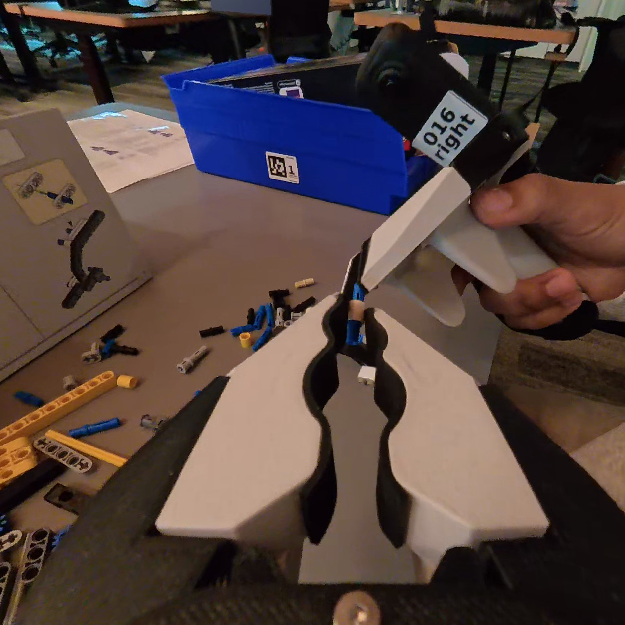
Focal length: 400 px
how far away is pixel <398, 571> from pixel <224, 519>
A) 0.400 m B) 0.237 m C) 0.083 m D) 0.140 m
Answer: D) 0.140 m
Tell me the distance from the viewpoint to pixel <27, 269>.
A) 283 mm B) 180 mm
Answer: A) 283 mm
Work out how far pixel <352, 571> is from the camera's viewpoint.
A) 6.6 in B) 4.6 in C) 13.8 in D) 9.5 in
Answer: A) 6.6 in
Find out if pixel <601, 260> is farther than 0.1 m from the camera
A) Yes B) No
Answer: A) Yes
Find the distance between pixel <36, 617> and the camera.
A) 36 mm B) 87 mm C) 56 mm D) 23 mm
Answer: C) 56 mm
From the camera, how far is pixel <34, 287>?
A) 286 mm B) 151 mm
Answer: A) 286 mm
